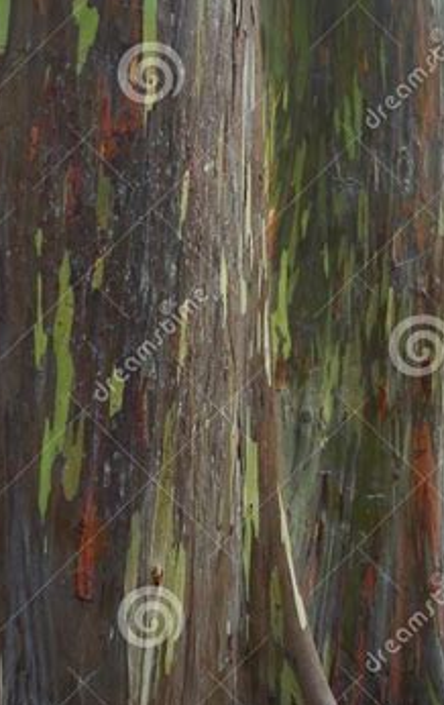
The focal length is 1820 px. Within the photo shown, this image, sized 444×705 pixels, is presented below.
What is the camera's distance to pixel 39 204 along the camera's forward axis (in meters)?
2.79

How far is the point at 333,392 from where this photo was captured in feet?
17.6

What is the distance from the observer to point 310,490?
5.36 m

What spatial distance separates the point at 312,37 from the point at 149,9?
2455 mm

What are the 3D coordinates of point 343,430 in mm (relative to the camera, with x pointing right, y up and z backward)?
(358, -231, -5377)

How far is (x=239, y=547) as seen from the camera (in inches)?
123

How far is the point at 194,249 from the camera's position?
9.58 ft

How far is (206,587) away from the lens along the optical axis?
299cm

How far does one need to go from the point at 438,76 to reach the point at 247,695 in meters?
2.66

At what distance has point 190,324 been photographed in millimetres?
2916

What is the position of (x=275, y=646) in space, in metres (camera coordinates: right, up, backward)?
(0.09, -0.52, -3.19)

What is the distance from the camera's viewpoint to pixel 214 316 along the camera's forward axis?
2.98 m

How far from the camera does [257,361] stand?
321 cm

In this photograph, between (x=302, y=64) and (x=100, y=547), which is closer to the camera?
(x=100, y=547)

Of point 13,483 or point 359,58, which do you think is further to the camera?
point 359,58

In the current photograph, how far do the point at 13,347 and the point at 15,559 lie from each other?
1.06 ft

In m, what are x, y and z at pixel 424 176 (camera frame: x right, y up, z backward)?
(0.60, 0.52, -5.40)

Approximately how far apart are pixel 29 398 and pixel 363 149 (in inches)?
105

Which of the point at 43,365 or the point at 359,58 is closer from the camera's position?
the point at 43,365

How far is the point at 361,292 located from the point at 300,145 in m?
0.46

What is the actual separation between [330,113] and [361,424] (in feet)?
2.99
